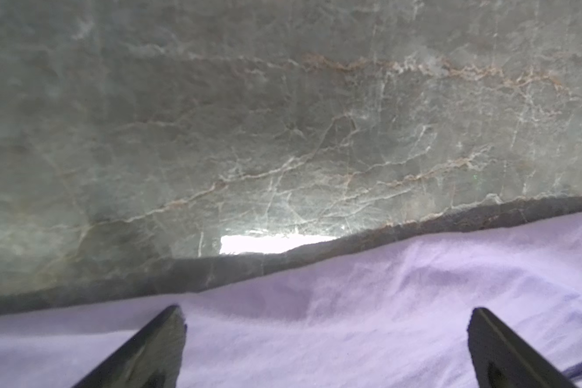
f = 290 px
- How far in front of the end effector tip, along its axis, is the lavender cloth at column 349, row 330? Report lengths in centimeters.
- Approx. 2.5 cm.
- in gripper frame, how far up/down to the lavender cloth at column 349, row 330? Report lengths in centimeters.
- Down by 3.9 cm.
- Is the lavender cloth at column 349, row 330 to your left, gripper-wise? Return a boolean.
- False
